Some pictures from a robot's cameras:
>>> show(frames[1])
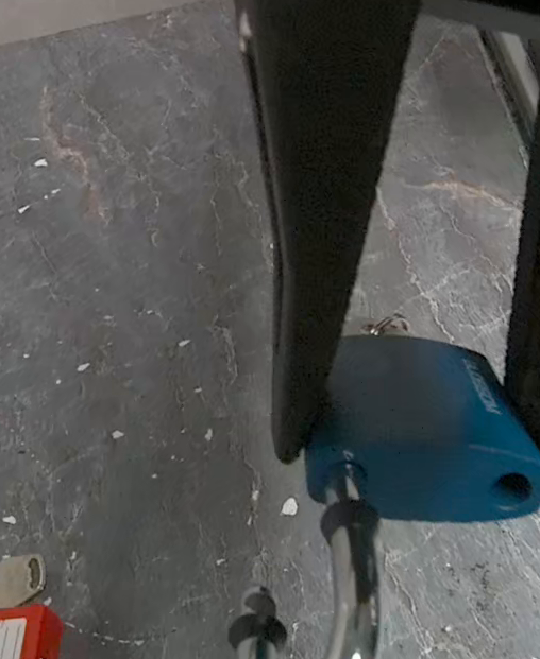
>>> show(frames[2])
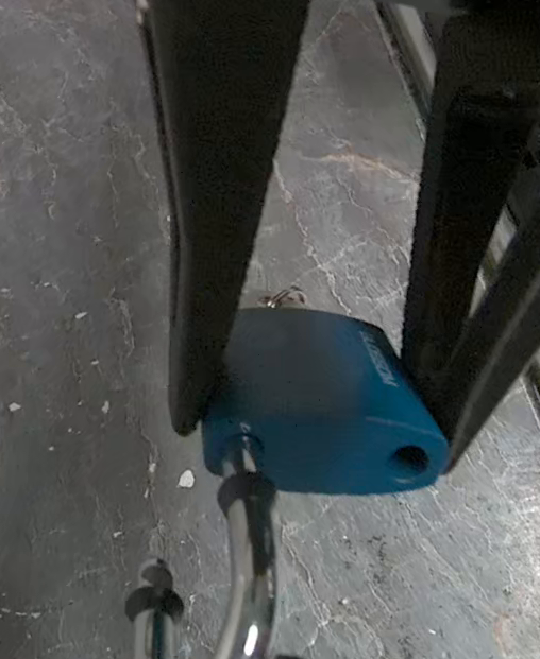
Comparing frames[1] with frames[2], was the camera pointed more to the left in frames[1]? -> Yes
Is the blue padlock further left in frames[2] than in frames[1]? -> Yes
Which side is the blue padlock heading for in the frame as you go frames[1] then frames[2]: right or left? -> Left
